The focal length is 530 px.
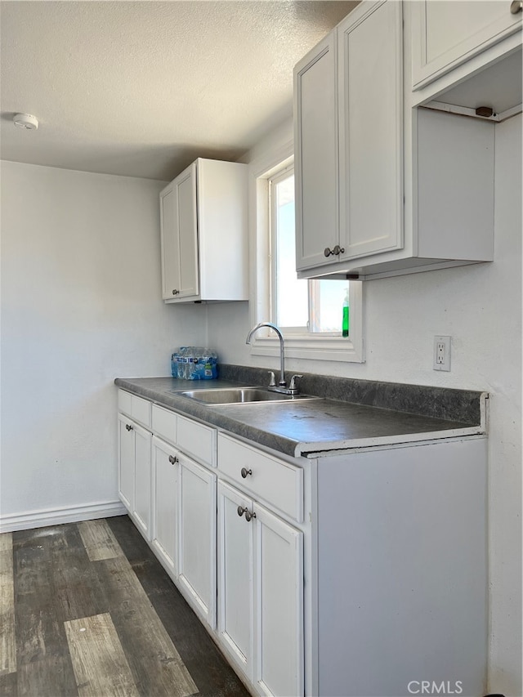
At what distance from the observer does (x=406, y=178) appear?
1.42 m

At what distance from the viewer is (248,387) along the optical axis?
279 centimetres

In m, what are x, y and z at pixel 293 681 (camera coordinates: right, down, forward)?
(0.08, 0.85, 1.35)

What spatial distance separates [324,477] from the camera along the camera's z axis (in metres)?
1.31

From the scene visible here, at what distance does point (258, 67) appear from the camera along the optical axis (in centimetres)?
213

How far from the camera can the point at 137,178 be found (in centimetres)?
354

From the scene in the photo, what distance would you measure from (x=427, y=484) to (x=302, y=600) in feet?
1.49

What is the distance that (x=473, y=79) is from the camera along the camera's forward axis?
1.28 m

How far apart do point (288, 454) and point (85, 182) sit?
8.95 feet

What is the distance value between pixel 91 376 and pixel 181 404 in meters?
1.45

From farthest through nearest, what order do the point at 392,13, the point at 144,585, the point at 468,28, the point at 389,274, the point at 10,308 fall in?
the point at 10,308
the point at 144,585
the point at 389,274
the point at 392,13
the point at 468,28

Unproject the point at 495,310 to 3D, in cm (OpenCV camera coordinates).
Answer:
(67, -11, 152)

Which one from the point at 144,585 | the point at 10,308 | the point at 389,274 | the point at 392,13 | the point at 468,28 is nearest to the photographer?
the point at 468,28

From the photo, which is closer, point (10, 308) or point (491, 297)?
point (491, 297)

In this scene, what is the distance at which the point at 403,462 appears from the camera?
4.64 feet

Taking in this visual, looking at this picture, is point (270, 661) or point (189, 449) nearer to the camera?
point (270, 661)

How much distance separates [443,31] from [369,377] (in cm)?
118

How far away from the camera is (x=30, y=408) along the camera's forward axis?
3.26 meters

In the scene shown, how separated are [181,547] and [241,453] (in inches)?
32.2

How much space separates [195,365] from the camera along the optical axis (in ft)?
11.0

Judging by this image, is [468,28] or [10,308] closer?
[468,28]

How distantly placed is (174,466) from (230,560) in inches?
25.5

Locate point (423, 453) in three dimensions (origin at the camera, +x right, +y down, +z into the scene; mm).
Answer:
(444, 288, 1442)
